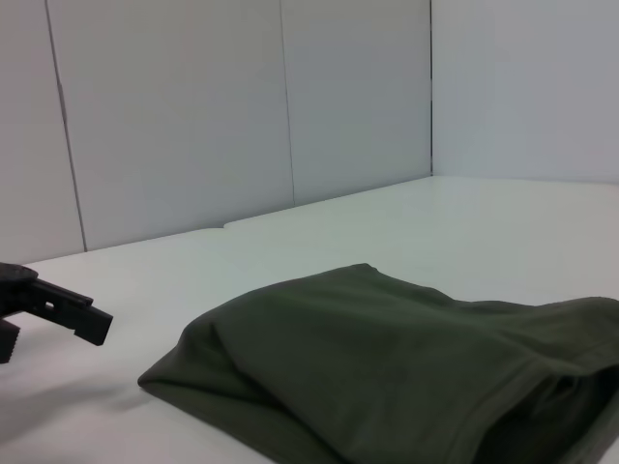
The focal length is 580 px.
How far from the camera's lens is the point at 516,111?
1149 mm

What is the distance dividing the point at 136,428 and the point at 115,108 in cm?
60.0

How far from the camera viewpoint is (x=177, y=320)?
1.759 ft

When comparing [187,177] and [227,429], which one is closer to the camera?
[227,429]

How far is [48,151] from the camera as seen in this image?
79.2 cm

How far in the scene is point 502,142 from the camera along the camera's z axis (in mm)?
1187

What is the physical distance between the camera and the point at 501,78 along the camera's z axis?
1158 millimetres

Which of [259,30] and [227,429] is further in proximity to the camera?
[259,30]

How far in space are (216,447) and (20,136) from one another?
23.70 inches

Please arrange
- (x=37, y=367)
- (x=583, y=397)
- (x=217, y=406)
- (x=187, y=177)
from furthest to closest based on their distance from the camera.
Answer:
1. (x=187, y=177)
2. (x=37, y=367)
3. (x=217, y=406)
4. (x=583, y=397)

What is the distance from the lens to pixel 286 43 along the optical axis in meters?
1.02

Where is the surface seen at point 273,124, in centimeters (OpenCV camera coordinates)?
(-7.4, -19.3, 103.1)

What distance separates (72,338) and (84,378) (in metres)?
0.09

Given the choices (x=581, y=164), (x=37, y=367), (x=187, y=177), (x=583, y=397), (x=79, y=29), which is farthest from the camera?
(x=581, y=164)

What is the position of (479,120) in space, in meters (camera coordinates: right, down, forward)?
(0.338, -0.234, 1.213)

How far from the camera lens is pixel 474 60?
46.95 inches

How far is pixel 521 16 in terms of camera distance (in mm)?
1101

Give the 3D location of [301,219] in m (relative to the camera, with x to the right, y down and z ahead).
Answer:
(-0.023, -0.023, 0.963)

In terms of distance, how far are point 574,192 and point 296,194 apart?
1.591ft

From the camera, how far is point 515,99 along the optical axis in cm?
114.5

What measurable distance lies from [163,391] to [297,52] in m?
0.78

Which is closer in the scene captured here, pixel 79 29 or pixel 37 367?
pixel 37 367

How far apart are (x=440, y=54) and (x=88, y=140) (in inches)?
29.97
